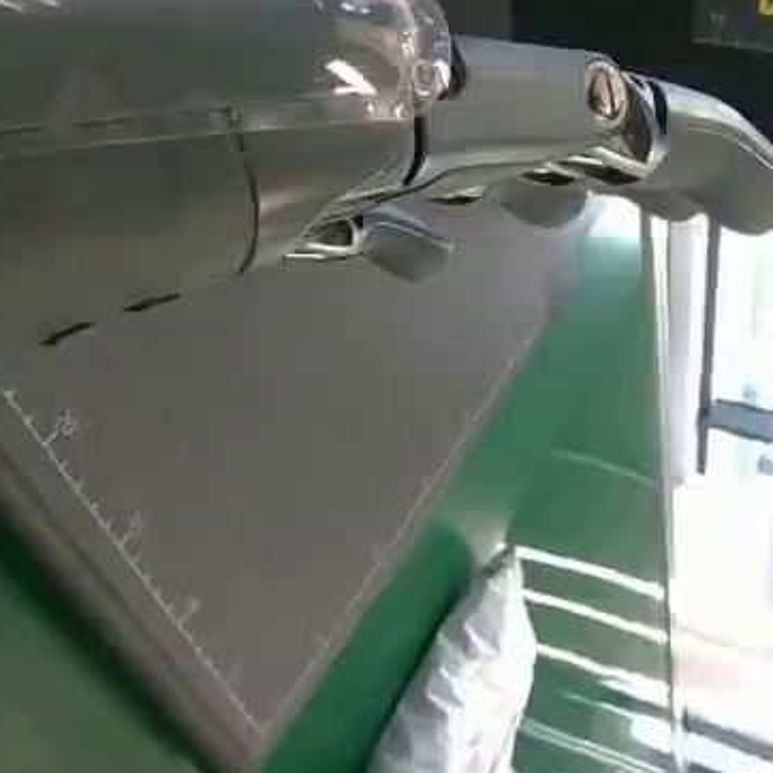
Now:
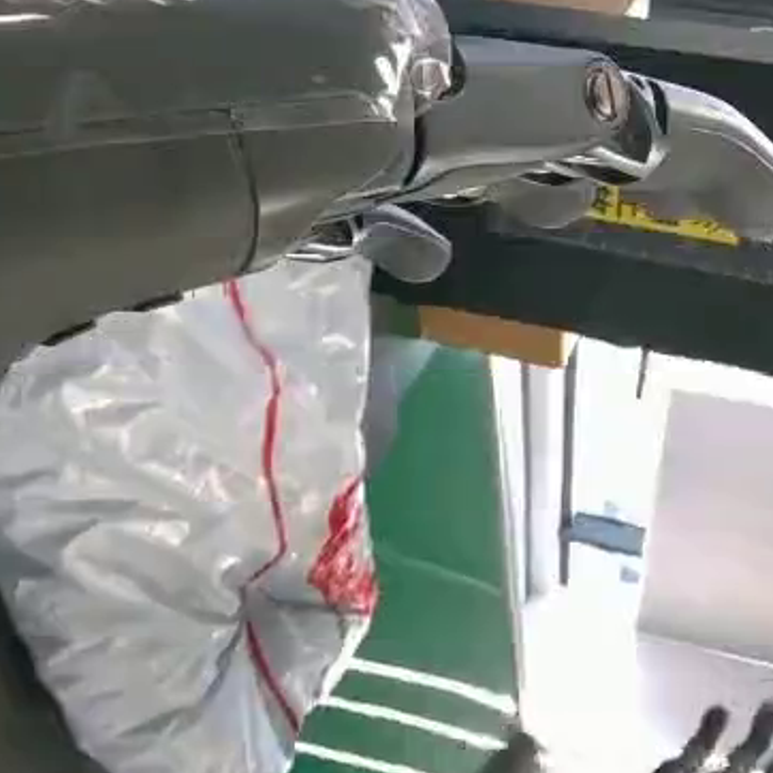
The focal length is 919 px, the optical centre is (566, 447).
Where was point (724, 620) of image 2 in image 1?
out of view
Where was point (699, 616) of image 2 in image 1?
out of view
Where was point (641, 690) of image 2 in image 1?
out of view
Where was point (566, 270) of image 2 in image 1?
out of view
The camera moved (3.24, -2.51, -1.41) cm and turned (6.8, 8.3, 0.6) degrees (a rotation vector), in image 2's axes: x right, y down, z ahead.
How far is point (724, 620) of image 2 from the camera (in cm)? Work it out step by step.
In image 1: out of view, so can't triangulate
Estimated depth ~ 330.1 cm
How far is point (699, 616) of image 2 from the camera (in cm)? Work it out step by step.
In image 1: out of view, so can't triangulate
Estimated depth ~ 333.3 cm
